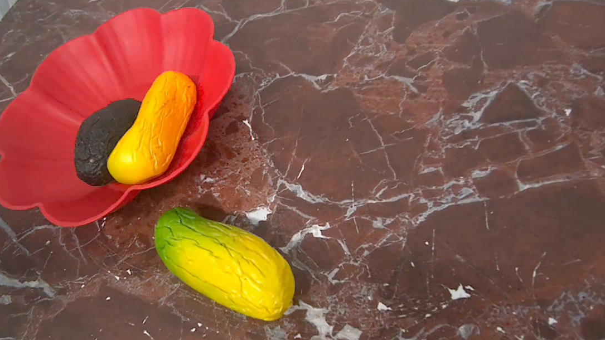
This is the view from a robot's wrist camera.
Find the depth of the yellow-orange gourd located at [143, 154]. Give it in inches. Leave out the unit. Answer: 12.8
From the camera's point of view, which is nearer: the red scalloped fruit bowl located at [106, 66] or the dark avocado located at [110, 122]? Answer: dark avocado
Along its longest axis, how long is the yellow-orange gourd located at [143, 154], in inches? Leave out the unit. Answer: 4.6
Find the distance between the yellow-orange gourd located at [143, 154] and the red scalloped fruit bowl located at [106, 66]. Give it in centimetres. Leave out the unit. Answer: 17.3
